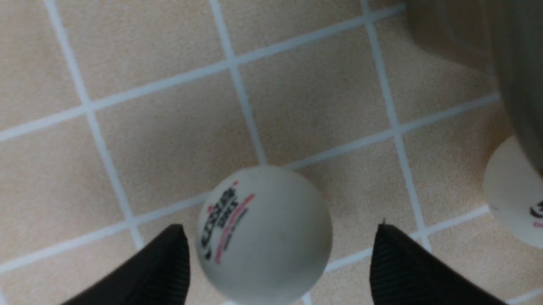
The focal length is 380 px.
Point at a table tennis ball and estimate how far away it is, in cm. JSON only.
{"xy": [264, 237], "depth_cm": 9.6}
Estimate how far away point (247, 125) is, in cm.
13.0
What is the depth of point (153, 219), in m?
0.130
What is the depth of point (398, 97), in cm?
13.5
